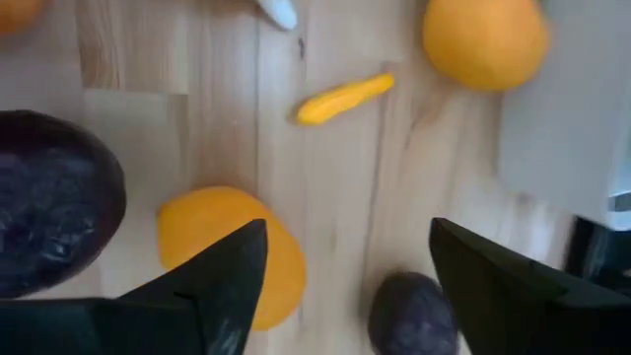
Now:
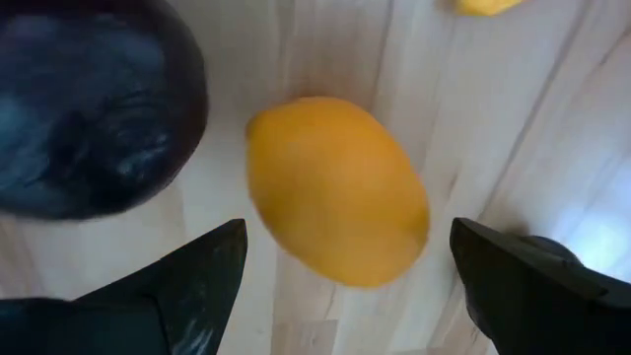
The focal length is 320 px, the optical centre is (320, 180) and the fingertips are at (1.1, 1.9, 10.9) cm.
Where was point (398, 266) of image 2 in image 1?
[288, 306]
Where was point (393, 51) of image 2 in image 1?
[265, 152]
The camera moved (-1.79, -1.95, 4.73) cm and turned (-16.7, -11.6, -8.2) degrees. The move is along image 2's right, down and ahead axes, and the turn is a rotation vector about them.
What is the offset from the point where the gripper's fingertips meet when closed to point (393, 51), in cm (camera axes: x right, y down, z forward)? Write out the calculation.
Match in image 1: (265, 152)
Lens distortion: small
Corrected for the turn = (265, 152) rotated by (16.7, 11.6, 8.2) degrees = (341, 50)
Parallax in x = 341 - 393 = -52 px
Pixels from centre = 341 - 320 = 21 px
Depth = (focal length * move right - pixels from centre * move ahead) / parallax = (320 * (-1.79) - 21 * 4.73) / (-52) = (-572.8 - 99.33) / (-52) = -672.13 / (-52) = 12.9 cm
Right of the camera = (x - centre x) * depth / focal length = (393 - 320) * 12.9 / 320 = 2.9 cm
Down from the camera = (y - centre y) * depth / focal length = (51 - 180) * 12.9 / 320 = -5.2 cm
From the fingertips = (right, down, depth) - fingertips = (2.9, -5.2, 12.9) - (1.1, 1.9, 10.9) = (1.8, -7.1, 2.0) cm
Between the fingers? no
